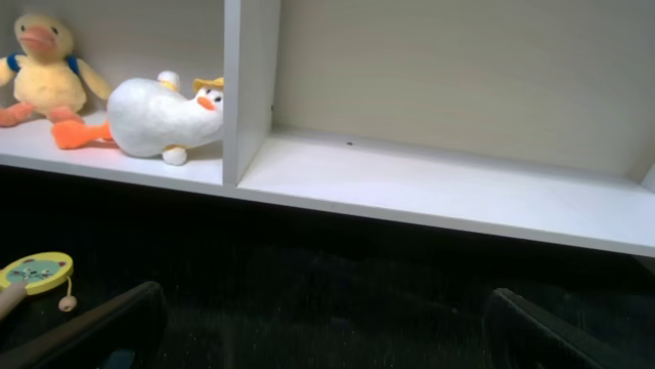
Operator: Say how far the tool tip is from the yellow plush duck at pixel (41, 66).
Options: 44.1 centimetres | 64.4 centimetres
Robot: 44.1 centimetres
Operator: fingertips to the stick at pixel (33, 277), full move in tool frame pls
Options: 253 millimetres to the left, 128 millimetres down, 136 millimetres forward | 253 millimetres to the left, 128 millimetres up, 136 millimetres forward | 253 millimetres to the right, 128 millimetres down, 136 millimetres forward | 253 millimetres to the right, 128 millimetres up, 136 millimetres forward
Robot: 253 millimetres to the left, 128 millimetres down, 136 millimetres forward
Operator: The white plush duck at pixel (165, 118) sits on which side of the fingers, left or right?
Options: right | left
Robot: left
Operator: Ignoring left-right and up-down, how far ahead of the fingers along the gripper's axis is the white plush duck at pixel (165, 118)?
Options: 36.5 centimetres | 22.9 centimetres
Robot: 22.9 centimetres
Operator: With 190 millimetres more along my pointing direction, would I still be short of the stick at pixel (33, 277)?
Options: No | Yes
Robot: No
